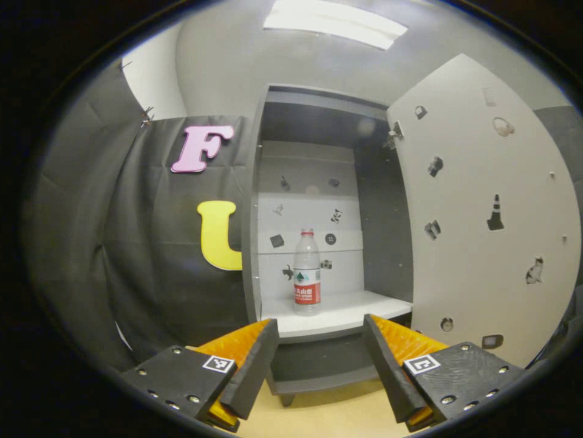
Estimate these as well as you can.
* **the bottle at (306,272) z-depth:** 47.0 cm
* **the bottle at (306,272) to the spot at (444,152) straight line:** 47.0 cm
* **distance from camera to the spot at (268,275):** 64.7 cm
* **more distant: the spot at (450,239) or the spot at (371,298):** The spot at (371,298)
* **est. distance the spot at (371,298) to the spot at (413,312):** 17.7 cm
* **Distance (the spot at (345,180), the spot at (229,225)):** 54.8 cm
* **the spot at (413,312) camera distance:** 37.6 cm
